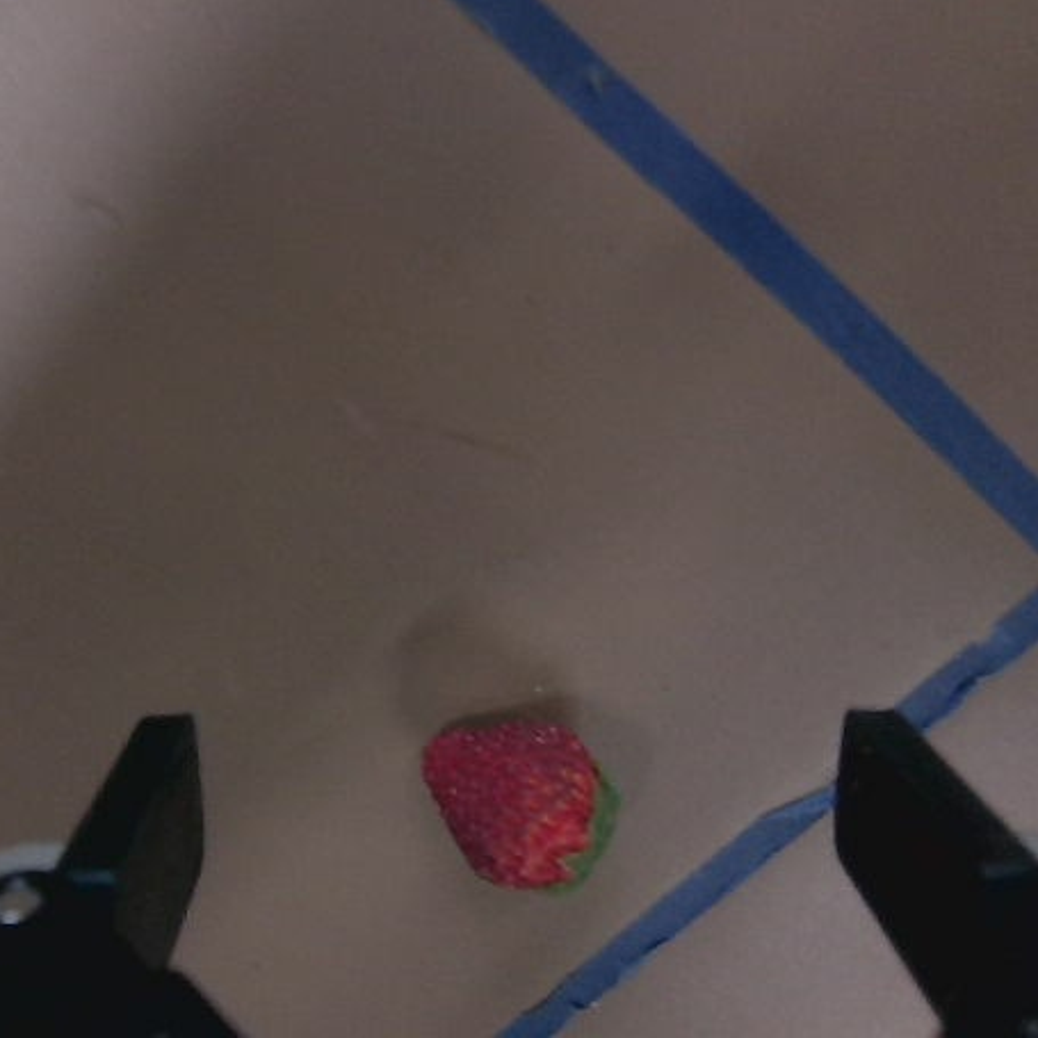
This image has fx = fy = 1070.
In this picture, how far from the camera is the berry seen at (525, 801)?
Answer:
0.198 meters
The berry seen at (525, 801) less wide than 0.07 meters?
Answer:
yes
